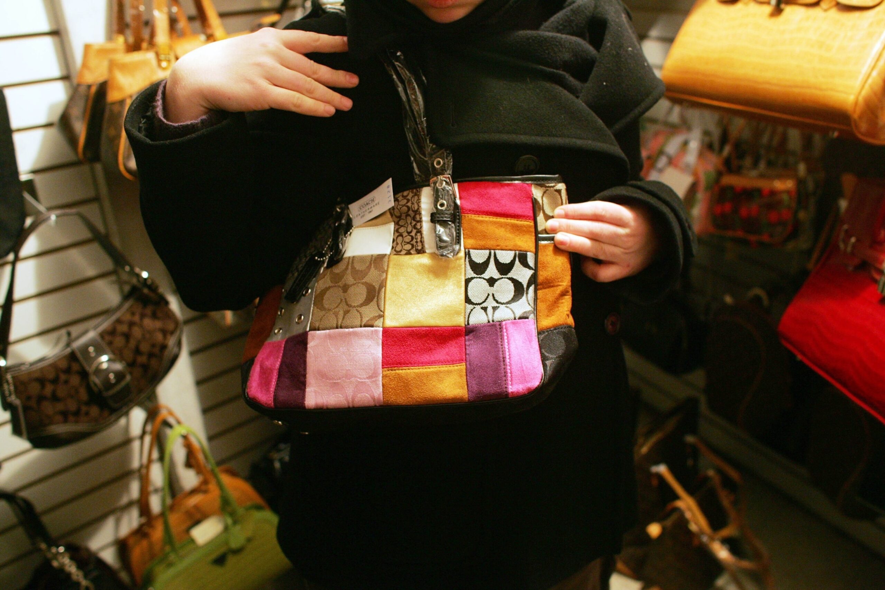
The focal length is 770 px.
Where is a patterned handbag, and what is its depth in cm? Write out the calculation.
Pixel: (418, 299)
Edge pixels: (248, 400), (564, 201)
Size in pixels = sqrt((564 - 248)**2 + (400 - 201)**2) = 373 px
Real size ~ 32.0 cm
Distance = focal length * real size / size in pixels = 770 * 32.0 / 373 = 66.1 cm
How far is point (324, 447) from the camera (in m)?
0.762
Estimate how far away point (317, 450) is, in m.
0.766
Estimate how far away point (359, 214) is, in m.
0.696
